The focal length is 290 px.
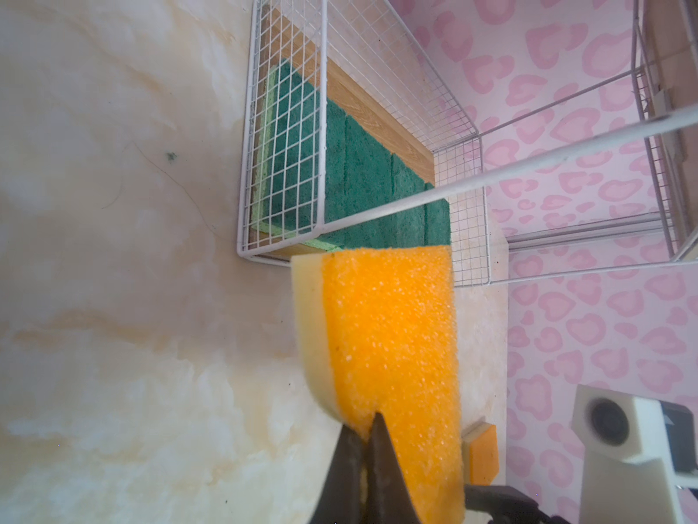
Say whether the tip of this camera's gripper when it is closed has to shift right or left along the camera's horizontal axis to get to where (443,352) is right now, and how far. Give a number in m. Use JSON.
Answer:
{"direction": "right", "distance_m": 0.036}

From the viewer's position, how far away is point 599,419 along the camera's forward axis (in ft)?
0.533

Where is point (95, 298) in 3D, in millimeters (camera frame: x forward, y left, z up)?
(149, 124, -17)

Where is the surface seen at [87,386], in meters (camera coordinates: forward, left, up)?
(0.144, 0.123, -0.055)

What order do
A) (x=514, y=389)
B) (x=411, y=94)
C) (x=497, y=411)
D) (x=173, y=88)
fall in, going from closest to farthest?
(x=173, y=88) < (x=411, y=94) < (x=497, y=411) < (x=514, y=389)

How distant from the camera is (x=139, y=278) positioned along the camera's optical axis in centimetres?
16.4

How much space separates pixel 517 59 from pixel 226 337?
0.572 metres

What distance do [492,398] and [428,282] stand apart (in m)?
0.565

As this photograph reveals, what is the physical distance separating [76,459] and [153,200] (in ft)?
0.401

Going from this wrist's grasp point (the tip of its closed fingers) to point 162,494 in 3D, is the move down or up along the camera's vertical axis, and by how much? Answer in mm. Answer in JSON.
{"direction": "down", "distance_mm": 65}

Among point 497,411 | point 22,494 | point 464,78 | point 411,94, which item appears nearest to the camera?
point 22,494

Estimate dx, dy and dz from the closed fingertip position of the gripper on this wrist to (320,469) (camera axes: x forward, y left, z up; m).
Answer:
(0.144, 0.025, -0.106)

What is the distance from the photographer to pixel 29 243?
13.5 centimetres

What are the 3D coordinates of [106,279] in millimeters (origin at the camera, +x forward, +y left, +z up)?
(153, 122, -8)

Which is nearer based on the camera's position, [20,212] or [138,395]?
[20,212]

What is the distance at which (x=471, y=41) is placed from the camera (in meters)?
0.462

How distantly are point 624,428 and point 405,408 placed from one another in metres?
0.143

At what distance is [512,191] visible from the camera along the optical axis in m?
0.689

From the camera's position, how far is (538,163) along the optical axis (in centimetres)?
8.6

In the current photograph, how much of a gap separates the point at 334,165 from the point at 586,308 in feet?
2.397

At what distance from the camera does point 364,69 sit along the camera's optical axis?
1.150 feet

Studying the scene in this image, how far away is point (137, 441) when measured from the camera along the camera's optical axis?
0.508 ft

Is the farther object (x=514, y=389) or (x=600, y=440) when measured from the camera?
(x=514, y=389)

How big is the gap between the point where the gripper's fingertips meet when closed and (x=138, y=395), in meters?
0.130

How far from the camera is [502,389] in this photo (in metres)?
0.613

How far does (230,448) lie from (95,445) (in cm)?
7.0

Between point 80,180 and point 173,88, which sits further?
point 173,88
